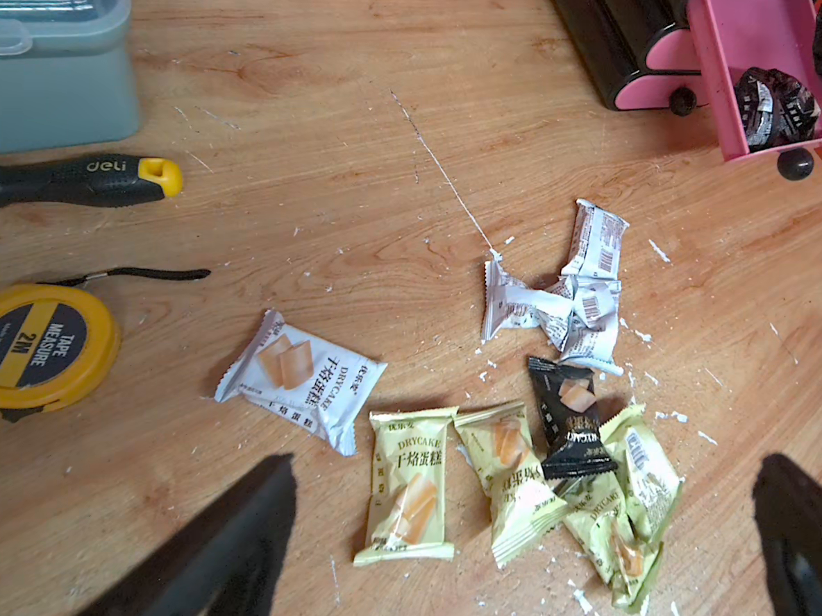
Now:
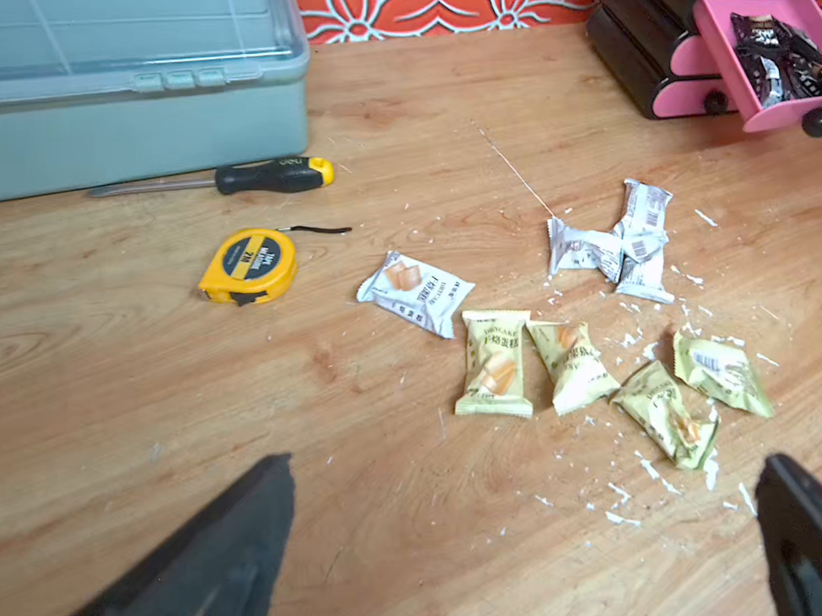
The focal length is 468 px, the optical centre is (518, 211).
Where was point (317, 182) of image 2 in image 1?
[153, 195]
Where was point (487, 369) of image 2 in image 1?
[399, 507]
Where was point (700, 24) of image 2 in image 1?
[693, 21]
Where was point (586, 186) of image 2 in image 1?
[532, 204]
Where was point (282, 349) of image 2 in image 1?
[91, 488]
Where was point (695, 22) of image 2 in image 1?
[687, 16]
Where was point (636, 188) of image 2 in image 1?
[590, 214]
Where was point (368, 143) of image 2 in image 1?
[241, 121]
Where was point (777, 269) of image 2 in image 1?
[723, 319]
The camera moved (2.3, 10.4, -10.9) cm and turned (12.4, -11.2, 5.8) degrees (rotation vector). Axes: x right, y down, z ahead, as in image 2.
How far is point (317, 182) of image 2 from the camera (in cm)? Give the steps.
In image 1: (153, 195)
Lens distortion: small
With the camera's turn undone = (153, 195) rotated by (-12.4, 11.2, -5.8) degrees = (281, 323)
Shift in y = 323 - 182 = 141 px
Pixels from centre = 323 - 211 = 112 px
Depth = (focal length * move down - pixels from centre * move ahead) / shift = (468 * 10.4 - 112 * (-10.9)) / 141 = (4867.2 - (-1220.8)) / 141 = 6088 / 141 = 43.2 cm
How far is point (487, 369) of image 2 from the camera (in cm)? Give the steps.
In image 1: (399, 507)
Lens distortion: small, but non-square pixels can throw off triangulation
Estimated depth ≈ 33.4 cm
